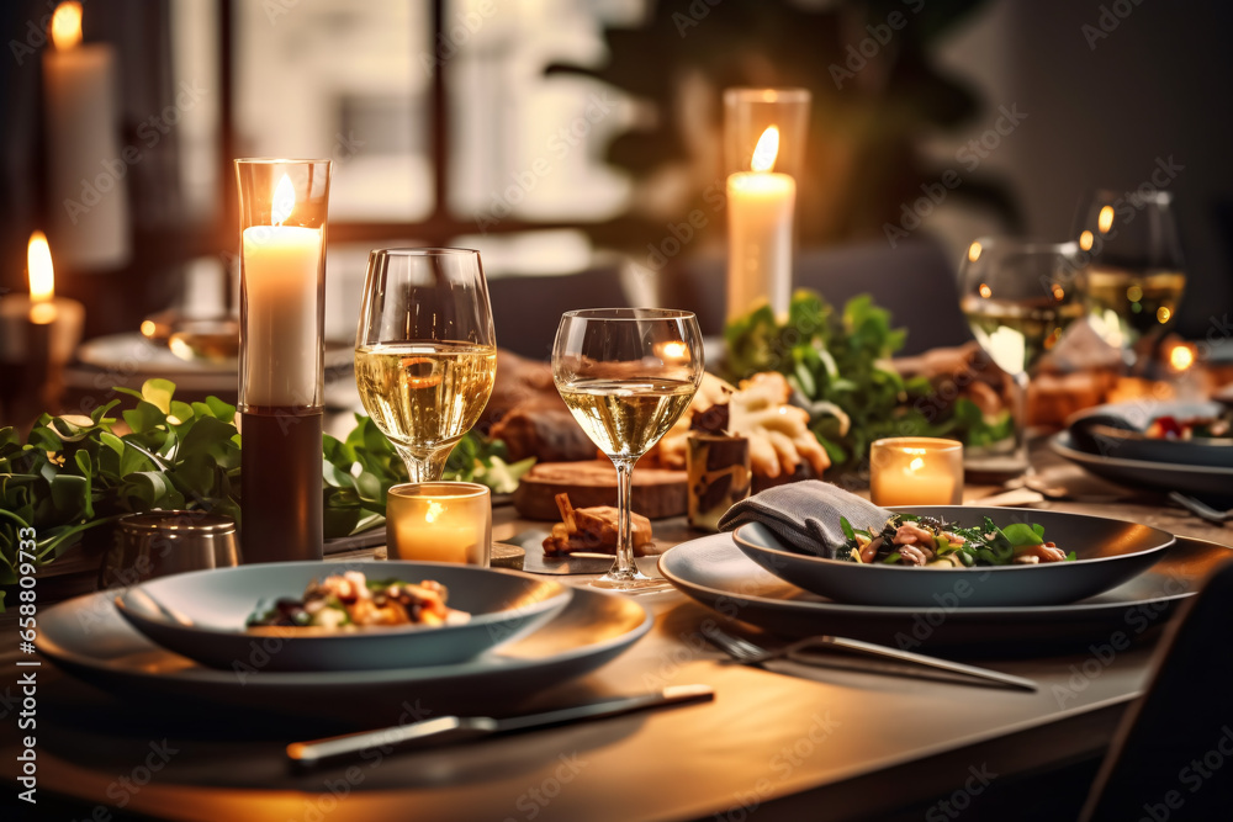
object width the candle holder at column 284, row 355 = 4.4 cm
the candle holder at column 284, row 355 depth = 117.4 cm
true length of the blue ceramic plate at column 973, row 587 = 21.3 cm
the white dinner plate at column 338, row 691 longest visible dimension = 26.4 cm
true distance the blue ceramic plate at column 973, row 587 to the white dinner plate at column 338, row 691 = 34.0 cm
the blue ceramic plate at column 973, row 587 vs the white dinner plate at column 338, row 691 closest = the white dinner plate
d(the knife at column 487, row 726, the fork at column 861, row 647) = 21.0 cm
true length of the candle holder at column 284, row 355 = 21.4 cm
